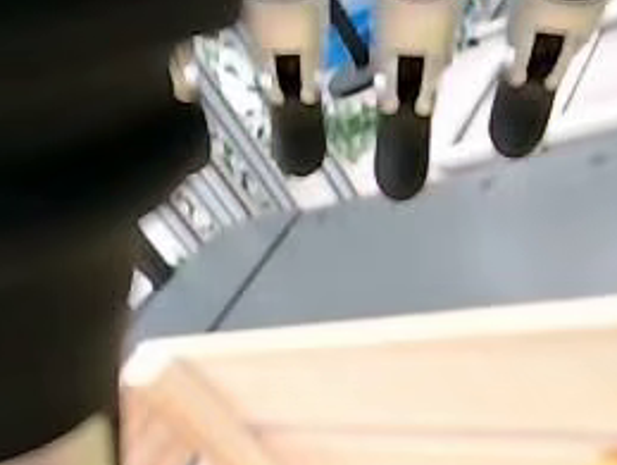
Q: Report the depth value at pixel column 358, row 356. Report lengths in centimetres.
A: About 30.1 centimetres from the camera.
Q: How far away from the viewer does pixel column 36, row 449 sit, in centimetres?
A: Depth: 6.3 centimetres.
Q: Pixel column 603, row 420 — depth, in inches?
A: Roughly 10.3 inches from the viewpoint.
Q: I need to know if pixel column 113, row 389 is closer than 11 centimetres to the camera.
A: Yes
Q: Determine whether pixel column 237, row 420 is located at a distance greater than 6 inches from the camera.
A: Yes
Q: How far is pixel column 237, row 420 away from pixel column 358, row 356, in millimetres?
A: That's roughly 115 millimetres.
